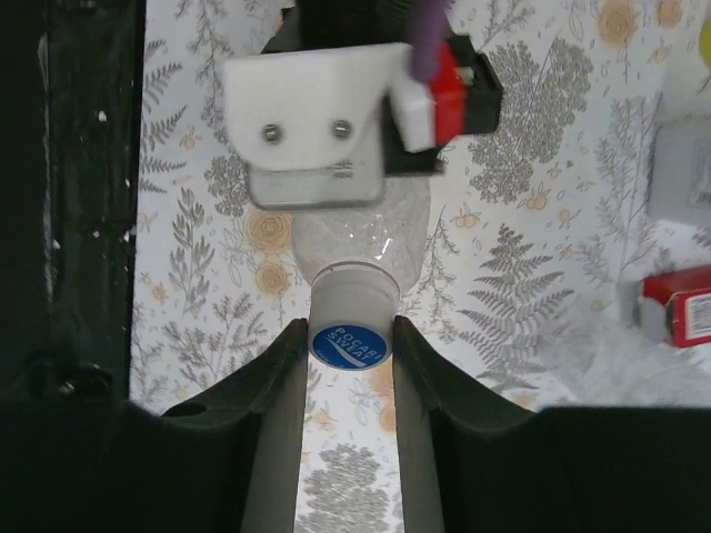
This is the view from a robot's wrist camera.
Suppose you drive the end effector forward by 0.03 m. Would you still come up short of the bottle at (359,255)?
No

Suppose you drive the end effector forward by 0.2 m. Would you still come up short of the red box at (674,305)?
No

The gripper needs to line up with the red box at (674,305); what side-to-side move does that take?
25.4 cm right

